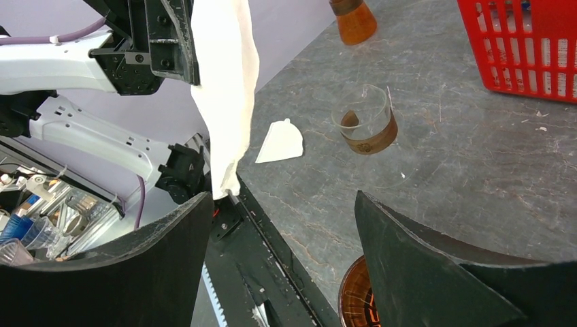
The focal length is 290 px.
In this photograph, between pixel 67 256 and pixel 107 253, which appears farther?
pixel 67 256

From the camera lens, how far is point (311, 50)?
0.798 metres

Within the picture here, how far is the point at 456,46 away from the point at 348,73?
21.1cm

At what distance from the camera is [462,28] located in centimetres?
54.2

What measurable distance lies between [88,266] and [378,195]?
16.35 inches

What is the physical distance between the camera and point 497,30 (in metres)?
0.340

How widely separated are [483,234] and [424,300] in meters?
0.326

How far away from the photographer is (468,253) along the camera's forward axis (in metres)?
0.072

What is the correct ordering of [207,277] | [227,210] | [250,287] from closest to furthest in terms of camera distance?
1. [250,287]
2. [207,277]
3. [227,210]

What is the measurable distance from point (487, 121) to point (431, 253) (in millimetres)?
428

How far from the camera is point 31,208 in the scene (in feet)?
3.909

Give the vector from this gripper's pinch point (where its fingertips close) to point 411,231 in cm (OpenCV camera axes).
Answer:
(4.1, 0.4, -5.8)

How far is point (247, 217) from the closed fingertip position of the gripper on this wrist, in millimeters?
415

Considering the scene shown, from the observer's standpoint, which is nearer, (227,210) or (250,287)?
(250,287)

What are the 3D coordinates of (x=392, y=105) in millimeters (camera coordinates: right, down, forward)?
(188, -104, 522)

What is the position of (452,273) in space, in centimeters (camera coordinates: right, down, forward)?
(3.5, 2.3, 6.2)

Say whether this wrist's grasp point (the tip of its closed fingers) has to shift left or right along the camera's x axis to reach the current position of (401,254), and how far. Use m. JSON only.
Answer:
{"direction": "right", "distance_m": 0.037}

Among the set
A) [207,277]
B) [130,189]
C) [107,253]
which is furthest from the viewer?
[130,189]

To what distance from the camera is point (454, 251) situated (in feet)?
0.242

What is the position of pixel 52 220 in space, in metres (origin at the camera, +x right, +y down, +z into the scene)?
(-0.838, 0.201, 1.035)

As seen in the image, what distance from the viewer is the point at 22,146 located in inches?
26.03

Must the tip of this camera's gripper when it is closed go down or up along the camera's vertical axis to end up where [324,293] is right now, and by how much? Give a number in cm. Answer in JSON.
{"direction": "down", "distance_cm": 15.6}

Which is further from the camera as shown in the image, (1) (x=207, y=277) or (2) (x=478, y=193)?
(1) (x=207, y=277)

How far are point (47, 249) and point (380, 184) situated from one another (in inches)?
39.42

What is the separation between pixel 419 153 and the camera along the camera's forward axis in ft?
1.441

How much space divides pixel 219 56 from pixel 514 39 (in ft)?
1.218

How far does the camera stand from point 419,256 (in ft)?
0.253
